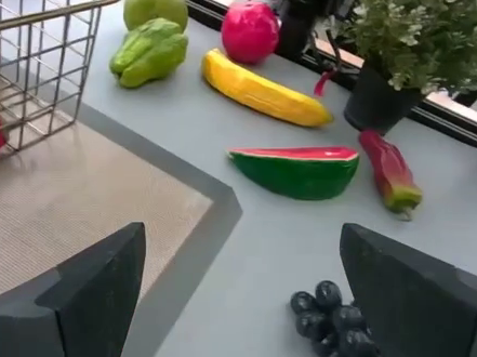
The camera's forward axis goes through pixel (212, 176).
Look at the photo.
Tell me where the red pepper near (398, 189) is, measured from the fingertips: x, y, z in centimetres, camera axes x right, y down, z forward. [17.0, -0.6, 22.9]
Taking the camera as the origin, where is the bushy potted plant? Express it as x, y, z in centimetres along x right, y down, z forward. [22.2, -14.4, 34.4]
